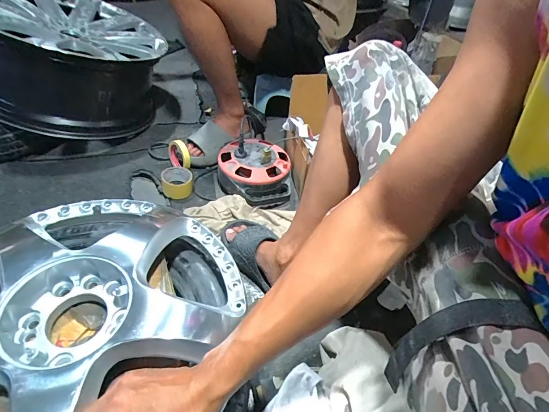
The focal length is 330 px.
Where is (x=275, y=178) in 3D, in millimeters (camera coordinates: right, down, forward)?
(4, -75, 896)

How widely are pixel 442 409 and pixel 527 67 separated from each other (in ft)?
0.783

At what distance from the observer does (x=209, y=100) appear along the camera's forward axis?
1.341 m

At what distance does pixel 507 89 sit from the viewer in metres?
0.223

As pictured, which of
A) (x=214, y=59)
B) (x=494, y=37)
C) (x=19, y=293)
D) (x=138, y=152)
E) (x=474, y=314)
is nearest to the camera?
(x=494, y=37)

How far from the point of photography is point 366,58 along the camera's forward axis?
19.58 inches

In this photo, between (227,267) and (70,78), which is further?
(70,78)

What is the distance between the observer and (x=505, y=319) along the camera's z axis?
23.9 cm

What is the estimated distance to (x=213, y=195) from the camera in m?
0.971

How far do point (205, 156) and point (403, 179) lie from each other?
82.5 cm

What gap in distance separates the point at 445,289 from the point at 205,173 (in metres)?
0.832

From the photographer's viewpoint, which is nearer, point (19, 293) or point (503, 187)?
point (503, 187)

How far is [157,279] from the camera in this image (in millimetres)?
504

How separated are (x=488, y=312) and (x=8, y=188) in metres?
1.101

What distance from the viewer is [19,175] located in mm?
964

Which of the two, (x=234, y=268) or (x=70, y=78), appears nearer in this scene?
(x=234, y=268)

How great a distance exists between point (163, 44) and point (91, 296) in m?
0.939

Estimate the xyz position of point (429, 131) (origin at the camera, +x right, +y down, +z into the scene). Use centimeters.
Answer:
(12.4, -5.9, 26.7)

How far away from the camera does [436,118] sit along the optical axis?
26.1 centimetres

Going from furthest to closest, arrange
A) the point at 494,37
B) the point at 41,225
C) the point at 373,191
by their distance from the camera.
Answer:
the point at 41,225 → the point at 373,191 → the point at 494,37

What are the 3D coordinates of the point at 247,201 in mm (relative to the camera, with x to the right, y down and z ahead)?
(-70, -12, 873)

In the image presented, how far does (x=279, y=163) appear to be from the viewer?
0.952 meters

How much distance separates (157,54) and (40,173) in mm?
512
